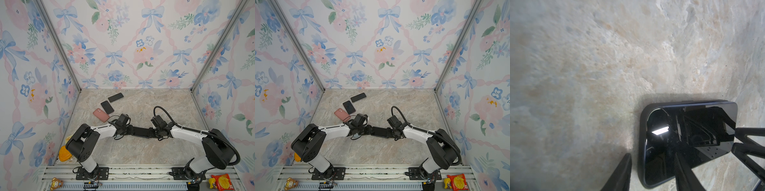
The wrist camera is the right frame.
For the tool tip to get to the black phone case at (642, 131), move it 0.8 cm to the left, 1.9 cm up and 1.1 cm forward.
